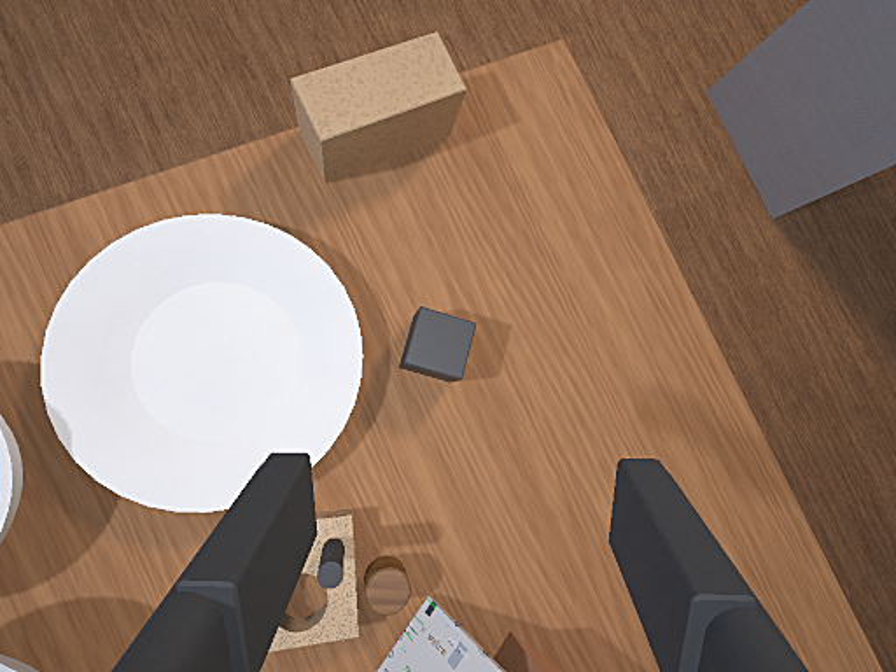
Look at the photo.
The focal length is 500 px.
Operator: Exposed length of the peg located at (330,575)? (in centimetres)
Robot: 4.6cm
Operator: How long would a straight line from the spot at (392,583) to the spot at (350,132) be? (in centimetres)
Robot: 25.9cm
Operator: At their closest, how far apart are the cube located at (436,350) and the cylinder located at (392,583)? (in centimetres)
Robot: 11.3cm
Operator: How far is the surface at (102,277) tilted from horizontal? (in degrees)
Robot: 28°
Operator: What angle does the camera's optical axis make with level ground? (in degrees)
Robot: 76°
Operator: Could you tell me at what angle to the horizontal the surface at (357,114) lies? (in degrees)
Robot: 1°
